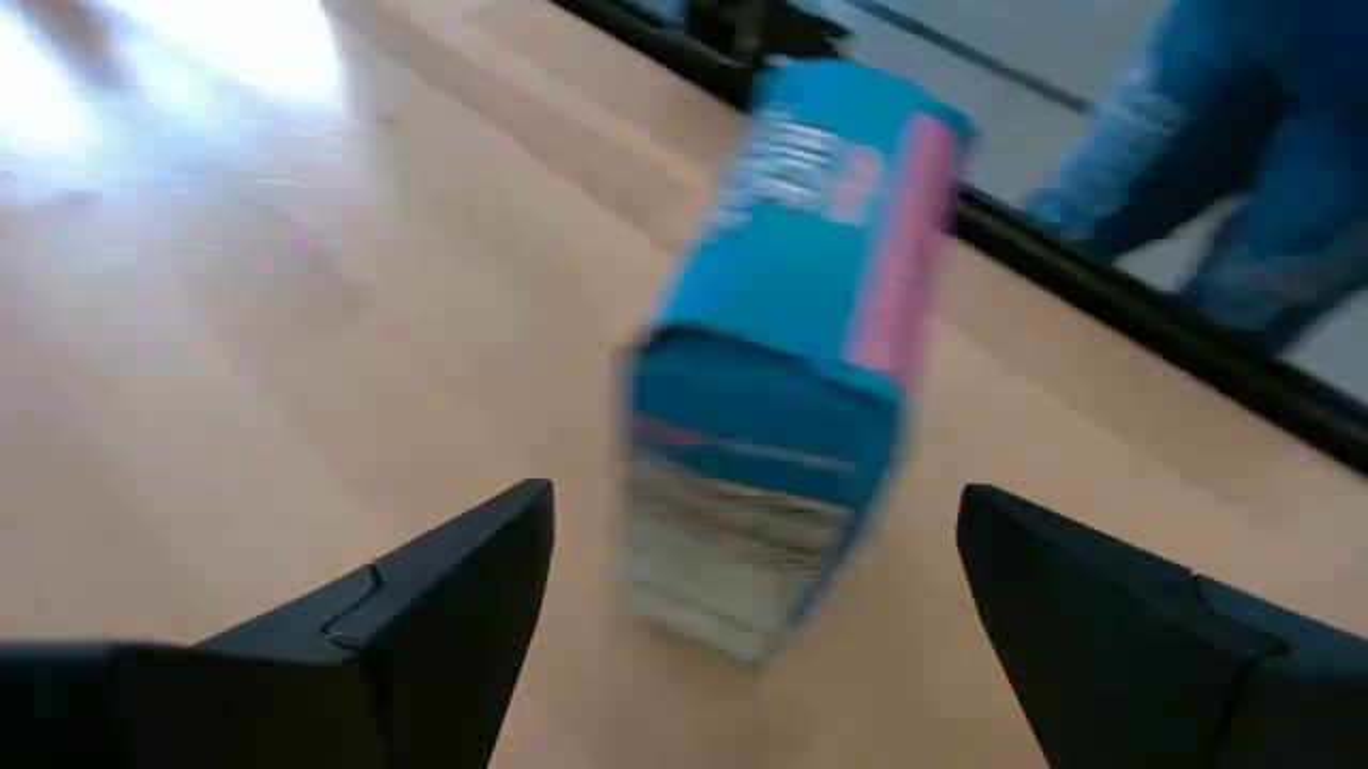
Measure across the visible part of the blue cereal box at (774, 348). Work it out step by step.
Real size ≈ 3.5 cm
Endpoints: (662, 301), (914, 408)
Size in the image = √((914 − 662)² + (408 − 301)²) = 274 px
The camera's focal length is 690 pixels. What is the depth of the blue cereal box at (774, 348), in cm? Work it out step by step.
Distance = focal length × real size / size in the image = 690 × 3.5 / 274 = 8.8 cm
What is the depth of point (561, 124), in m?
0.314
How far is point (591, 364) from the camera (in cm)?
23.9
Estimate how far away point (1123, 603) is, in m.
0.071
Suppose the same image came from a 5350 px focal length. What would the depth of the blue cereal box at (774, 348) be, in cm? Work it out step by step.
Distance = focal length × real size / size in the image = 5350 × 3.5 / 274 = 68.3 cm
